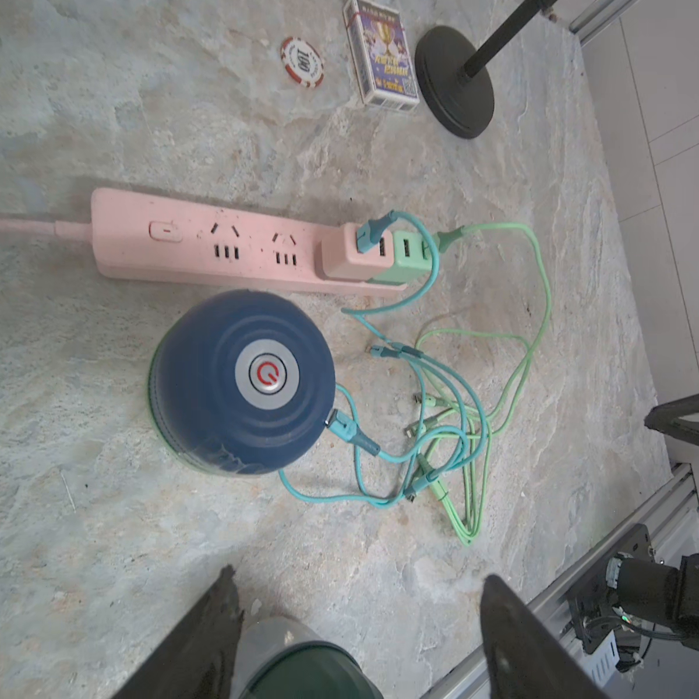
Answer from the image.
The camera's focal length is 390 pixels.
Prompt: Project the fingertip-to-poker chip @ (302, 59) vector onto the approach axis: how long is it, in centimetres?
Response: 35

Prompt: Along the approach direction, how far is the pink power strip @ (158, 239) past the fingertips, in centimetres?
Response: 18

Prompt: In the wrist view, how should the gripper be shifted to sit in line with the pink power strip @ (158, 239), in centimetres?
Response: left 12, then up 5

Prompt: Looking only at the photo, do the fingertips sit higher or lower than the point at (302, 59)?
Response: lower

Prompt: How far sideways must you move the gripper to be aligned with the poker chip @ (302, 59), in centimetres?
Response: left 5

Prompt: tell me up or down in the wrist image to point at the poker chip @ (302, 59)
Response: up

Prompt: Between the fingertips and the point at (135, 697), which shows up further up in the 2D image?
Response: the fingertips

